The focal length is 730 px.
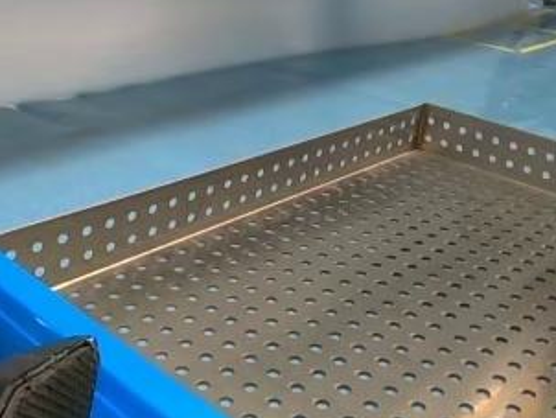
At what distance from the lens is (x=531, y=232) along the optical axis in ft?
1.56

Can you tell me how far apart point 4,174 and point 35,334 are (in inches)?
11.28

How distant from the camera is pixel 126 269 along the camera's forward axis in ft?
1.31

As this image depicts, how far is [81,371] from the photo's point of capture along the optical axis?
3.89 inches

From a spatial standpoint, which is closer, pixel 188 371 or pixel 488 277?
pixel 188 371

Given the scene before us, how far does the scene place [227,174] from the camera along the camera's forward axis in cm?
45.6

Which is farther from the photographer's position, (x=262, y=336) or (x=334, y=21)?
(x=334, y=21)

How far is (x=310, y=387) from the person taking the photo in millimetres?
315

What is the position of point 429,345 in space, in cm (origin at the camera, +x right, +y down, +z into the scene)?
(7.3, 6.7, 35.1)

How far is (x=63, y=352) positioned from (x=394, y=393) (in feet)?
0.80

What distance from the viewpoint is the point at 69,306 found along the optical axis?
0.27m

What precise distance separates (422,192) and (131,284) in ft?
0.78

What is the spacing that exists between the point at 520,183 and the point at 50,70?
0.43 metres

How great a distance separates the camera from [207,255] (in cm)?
42.3

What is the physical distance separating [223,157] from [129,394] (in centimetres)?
37.1

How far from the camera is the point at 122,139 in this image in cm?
59.7

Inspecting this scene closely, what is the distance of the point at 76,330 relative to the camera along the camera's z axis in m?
0.25

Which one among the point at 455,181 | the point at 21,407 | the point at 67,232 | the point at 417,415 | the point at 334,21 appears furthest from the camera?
the point at 334,21

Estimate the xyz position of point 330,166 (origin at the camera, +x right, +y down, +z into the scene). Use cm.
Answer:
(3.8, -3.0, 53.4)

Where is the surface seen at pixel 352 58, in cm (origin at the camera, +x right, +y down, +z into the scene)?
(8.9, -18.0, 88.7)

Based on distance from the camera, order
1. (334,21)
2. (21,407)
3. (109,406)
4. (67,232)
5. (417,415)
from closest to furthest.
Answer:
1. (21,407)
2. (109,406)
3. (417,415)
4. (67,232)
5. (334,21)

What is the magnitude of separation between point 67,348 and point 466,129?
1.715 feet
